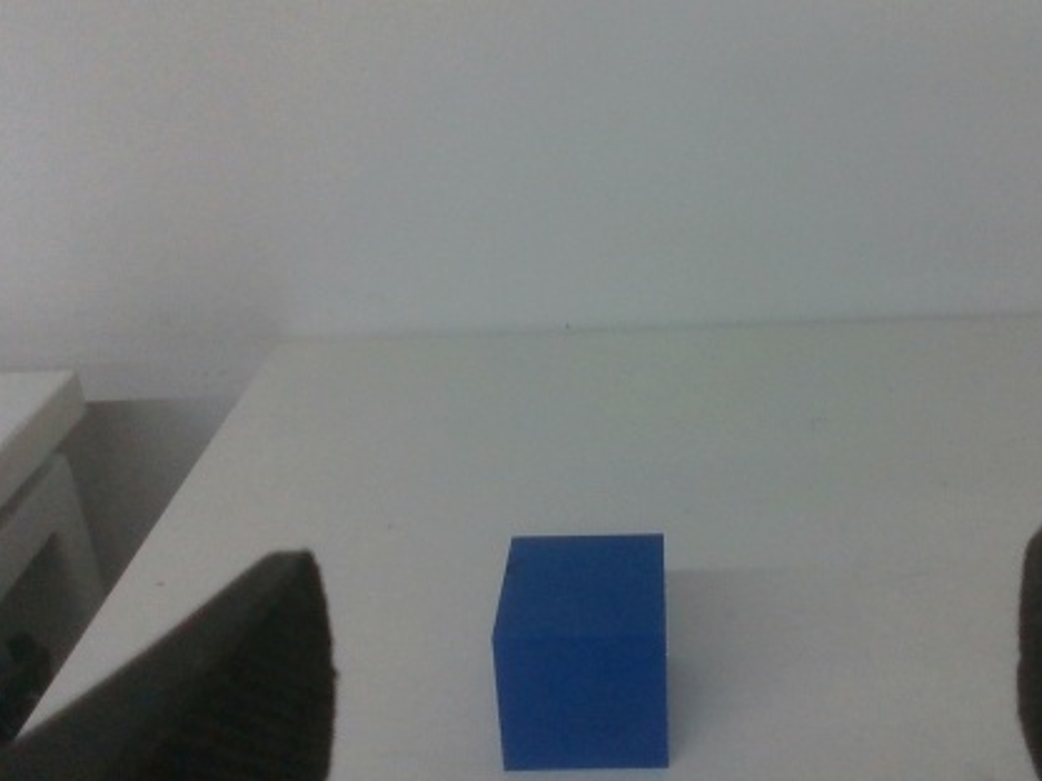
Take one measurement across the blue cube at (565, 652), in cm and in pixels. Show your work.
Actual size ≈ 4.8 cm
Endpoints: (494, 654), (664, 650)
Size in the image = √((664 − 494)² + (654 − 650)²) = 170 px
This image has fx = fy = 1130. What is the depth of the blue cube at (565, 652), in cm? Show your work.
Distance from the camera = focal length × actual size ÷ size in the image = 1130 × 4.8 ÷ 170 = 31.9 cm
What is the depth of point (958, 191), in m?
0.622
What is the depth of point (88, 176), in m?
0.604
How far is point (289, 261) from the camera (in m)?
0.626
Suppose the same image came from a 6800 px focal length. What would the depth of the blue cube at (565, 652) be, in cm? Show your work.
Distance from the camera = focal length × actual size ÷ size in the image = 6800 × 4.8 ÷ 170 = 192.0 cm
